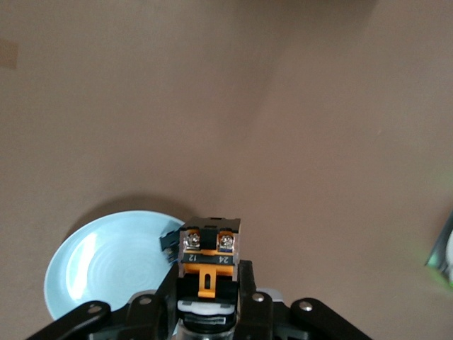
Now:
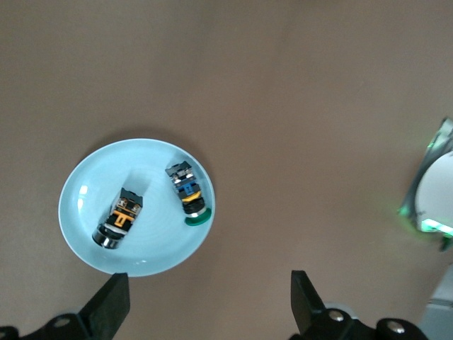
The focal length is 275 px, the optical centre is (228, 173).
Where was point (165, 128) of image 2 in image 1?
[159, 194]
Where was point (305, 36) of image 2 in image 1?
[315, 85]
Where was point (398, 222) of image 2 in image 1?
[427, 274]
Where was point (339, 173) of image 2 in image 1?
[356, 227]
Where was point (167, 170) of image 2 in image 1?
[161, 238]
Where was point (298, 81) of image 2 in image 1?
[307, 134]
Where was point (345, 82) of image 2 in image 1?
[361, 131]
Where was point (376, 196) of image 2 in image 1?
[399, 248]
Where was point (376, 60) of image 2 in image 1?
[397, 104]
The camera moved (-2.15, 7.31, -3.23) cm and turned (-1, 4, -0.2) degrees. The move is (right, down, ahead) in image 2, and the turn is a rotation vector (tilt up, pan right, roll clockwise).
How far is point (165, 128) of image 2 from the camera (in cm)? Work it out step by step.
Same point in image 1: (159, 194)
Lens distortion: small
Without the rotation = (159, 194) rotated by (1, -4, 0.2) degrees = (138, 189)
Shift in y = 189 - 128 = 61 px
Pixels from centre = 189 - 173 = 16 px
Depth = (focal length * move down - pixels from centre * move ahead) / shift = (275 * 7.31 - 16 * (-3.23)) / 61 = (2010.25 - (-51.68)) / 61 = 2061.93 / 61 = 33.8 cm
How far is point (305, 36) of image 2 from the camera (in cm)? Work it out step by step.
Same point in image 1: (315, 85)
Lens distortion: small
Without the rotation = (315, 85) rotated by (1, -4, 0.2) degrees = (295, 82)
Shift in y = 82 - 36 = 46 px
Pixels from centre = 82 - 173 = -91 px
Depth = (focal length * move down - pixels from centre * move ahead) / shift = (275 * 7.31 - (-91) * (-3.23)) / 46 = (2010.25 - 293.93) / 46 = 1716.32 / 46 = 37.3 cm
